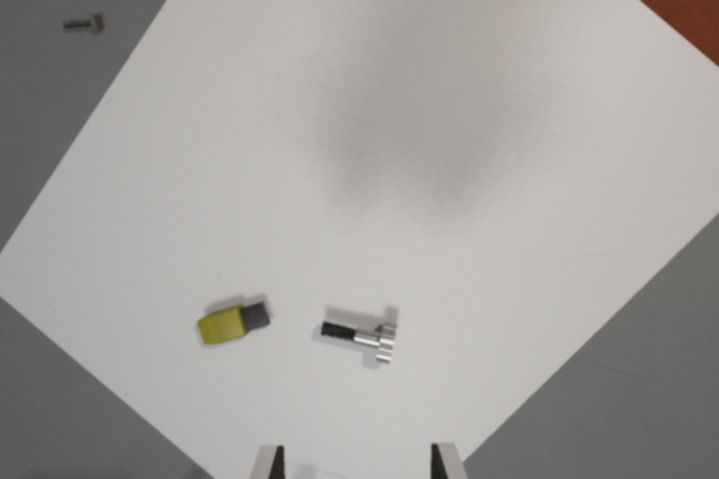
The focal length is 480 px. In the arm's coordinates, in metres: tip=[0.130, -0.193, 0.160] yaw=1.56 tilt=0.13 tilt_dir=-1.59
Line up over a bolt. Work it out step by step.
Bolt: at (364, 337)
Where the gripper would land: (382, 341)
Gap right in the image ≈ -0.009 m
Gap up in the image ≈ 0.000 m
Image right, in the arm's axes = (cos(yaw), sin(yaw)) = (cos(1.56), sin(1.56)) = (0.011, 1.000)
Image up, in the arm's axes = (-sin(yaw), cos(yaw)) = (-1.000, 0.011)
Move = gap right × image right + gap up × image up = -0.009 × (0.011, 1.000) + 0.000 × (-1.000, 0.011) = (0.000, -0.009) m
Target = tip + move = (0.130, -0.193) + (0.000, -0.009) = (0.130, -0.202) m
Length of the move = √(0.000² + (-0.009)²) = 0.009 m
Lined up to begin with (within 0.02 m)? 0.009 < 0.02, so yes
